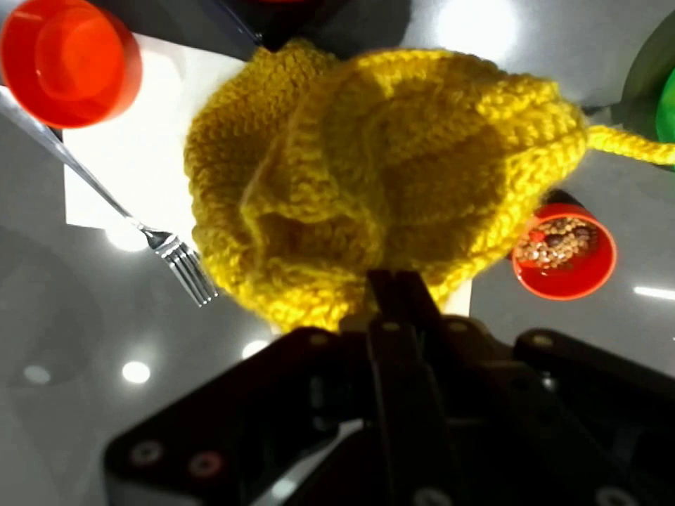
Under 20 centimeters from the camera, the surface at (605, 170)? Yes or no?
no
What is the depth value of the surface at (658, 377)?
The camera is 11.3 centimeters from the surface at (658, 377).
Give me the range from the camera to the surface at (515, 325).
About 43.6 centimeters.
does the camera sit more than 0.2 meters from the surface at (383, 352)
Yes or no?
no
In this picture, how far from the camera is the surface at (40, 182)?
Estimated at 36.9 centimeters.
